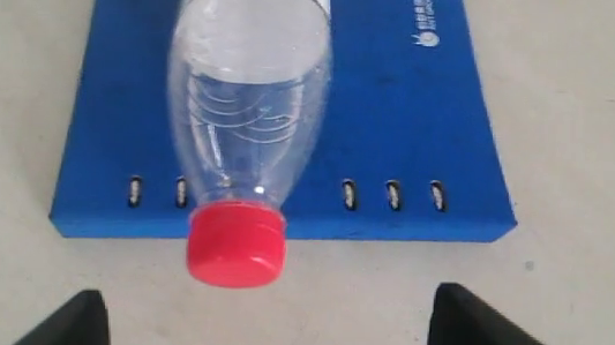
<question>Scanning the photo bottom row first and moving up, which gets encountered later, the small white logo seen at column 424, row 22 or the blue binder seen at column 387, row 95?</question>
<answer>The small white logo</answer>
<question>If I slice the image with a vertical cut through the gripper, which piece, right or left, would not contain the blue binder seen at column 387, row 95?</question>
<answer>Left</answer>
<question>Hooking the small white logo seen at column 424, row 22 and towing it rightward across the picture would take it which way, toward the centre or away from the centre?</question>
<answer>Away from the centre</answer>
